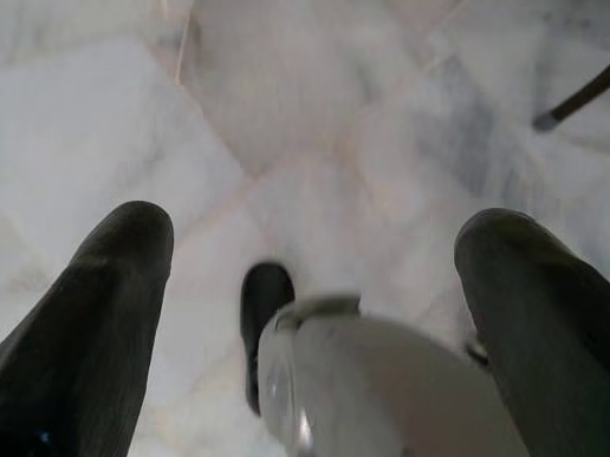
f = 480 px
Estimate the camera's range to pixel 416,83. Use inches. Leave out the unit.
26.1
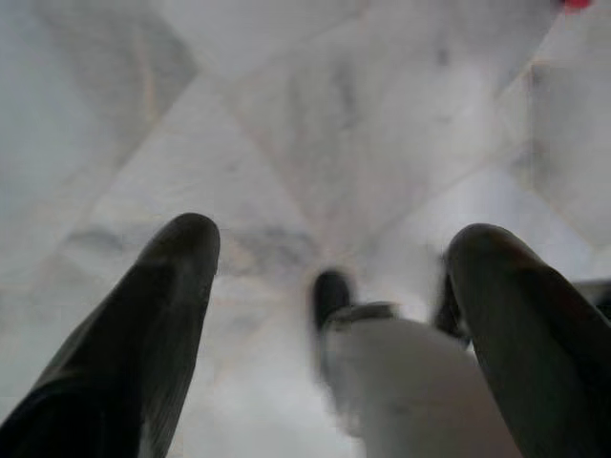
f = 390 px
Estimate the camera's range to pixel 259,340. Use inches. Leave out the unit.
24.3
